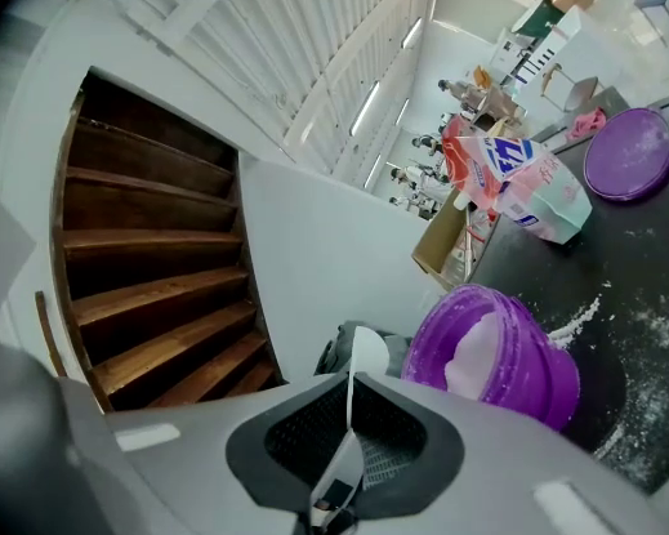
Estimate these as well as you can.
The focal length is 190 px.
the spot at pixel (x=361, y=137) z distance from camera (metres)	3.59
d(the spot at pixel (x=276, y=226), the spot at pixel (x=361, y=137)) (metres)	3.30
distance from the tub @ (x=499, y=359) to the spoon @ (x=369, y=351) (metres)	0.09
